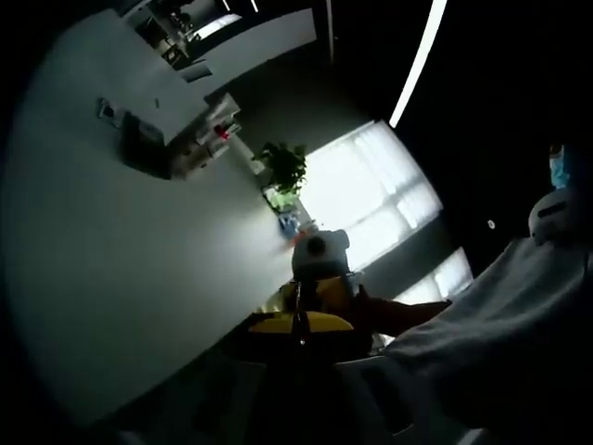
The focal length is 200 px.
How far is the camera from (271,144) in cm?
122.3

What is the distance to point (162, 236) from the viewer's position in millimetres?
231

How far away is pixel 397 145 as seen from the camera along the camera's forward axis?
258.7 centimetres

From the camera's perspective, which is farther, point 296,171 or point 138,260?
point 296,171

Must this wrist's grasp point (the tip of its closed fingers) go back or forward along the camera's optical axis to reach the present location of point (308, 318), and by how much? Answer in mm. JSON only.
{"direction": "back", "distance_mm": 28}

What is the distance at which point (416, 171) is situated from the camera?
250.9 centimetres

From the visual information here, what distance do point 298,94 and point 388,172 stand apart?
1.879 meters

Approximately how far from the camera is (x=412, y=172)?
8.262 feet

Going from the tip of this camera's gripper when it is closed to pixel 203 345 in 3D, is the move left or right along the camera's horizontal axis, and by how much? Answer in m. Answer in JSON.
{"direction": "left", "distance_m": 0.118}

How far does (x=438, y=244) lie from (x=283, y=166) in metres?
2.532

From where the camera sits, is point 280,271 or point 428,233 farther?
point 428,233

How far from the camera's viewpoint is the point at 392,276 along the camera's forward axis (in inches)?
95.15

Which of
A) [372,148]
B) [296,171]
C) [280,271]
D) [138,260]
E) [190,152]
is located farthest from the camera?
[372,148]

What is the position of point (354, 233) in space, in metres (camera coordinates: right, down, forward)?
(0.723, 0.142, 2.564)

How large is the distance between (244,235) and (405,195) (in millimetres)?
2617

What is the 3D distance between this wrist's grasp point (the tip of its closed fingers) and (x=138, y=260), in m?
0.191

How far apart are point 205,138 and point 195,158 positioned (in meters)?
0.047

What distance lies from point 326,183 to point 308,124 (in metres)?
0.943

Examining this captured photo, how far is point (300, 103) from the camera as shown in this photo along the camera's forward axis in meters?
2.694

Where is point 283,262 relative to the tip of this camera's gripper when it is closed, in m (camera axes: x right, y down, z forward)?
(-0.061, 0.106, 0.627)

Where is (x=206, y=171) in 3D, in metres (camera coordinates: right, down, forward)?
(-0.273, -0.149, 0.511)

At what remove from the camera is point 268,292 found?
18.16 inches

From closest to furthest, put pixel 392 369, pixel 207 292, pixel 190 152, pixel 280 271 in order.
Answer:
pixel 392 369
pixel 207 292
pixel 190 152
pixel 280 271

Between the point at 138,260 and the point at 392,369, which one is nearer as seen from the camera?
the point at 392,369

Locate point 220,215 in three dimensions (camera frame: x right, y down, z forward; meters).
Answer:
(-0.196, -0.017, 0.459)

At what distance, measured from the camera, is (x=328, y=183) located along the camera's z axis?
267.9 centimetres

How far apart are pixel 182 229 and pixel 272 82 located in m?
3.396
